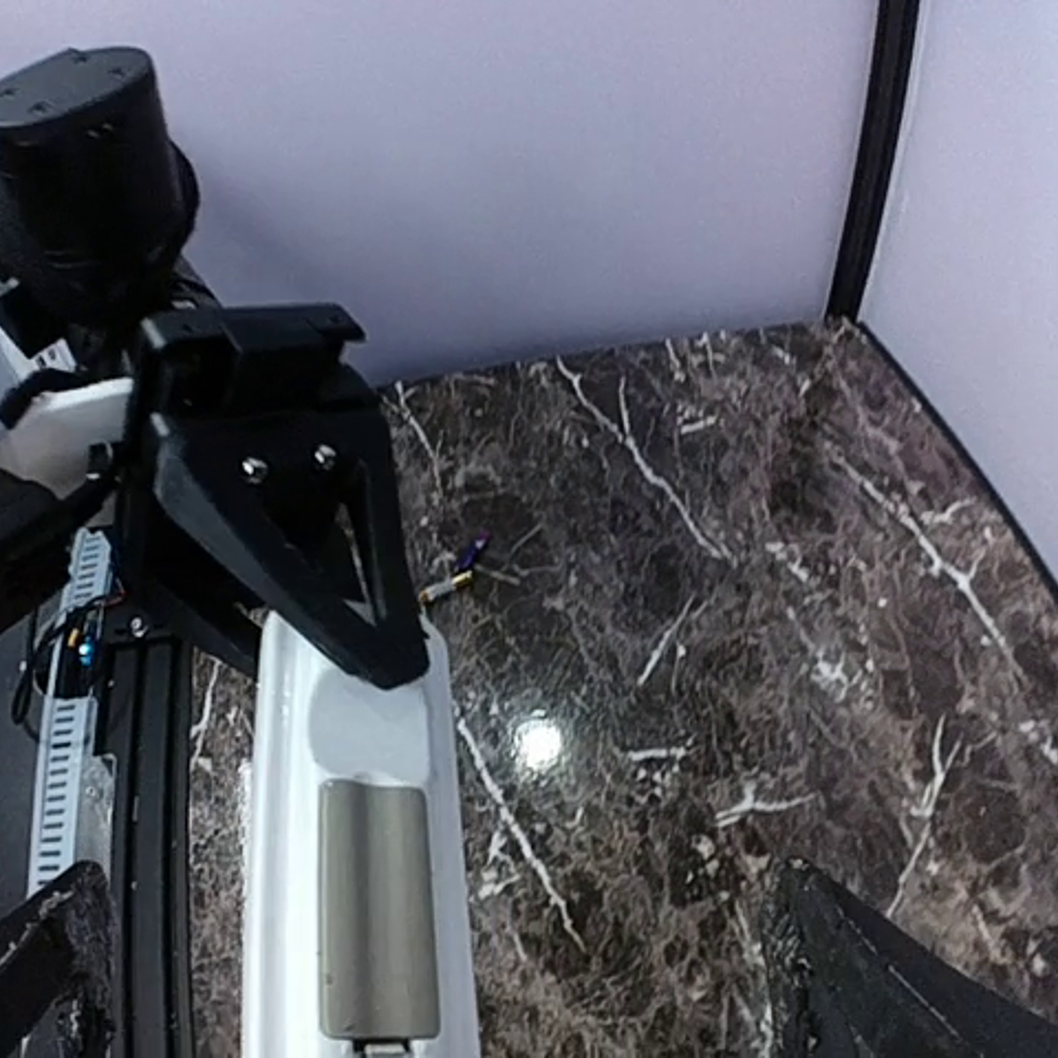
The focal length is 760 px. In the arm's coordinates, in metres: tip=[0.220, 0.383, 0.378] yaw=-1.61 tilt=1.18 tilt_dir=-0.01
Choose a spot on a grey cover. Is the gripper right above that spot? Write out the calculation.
Grey cover: at (375, 904)
Spot straight below the gripper: (455, 974)
Error right in the image ≈ -0.016 m
Error up in the image ≈ 0.013 m
Image right, in the arm's axes = (cos(yaw), sin(yaw)) = (cos(-1.61), sin(-1.61)) = (-0.039, -0.999)
Image up, in the arm's axes = (-sin(yaw), cos(yaw)) = (0.999, -0.039)
Move = error right · image right + error up · image up = -0.016 · (-0.039, -0.999) + 0.013 · (0.999, -0.039) = (0.014, 0.015) m
Target = tip + move = (0.220, 0.383) + (0.014, 0.015) = (0.234, 0.398) m
Distance to move = √(0.014² + 0.015²) = 0.021 m
Lined up (within 0.02 m)? 0.021 ≥ 0.02, so no
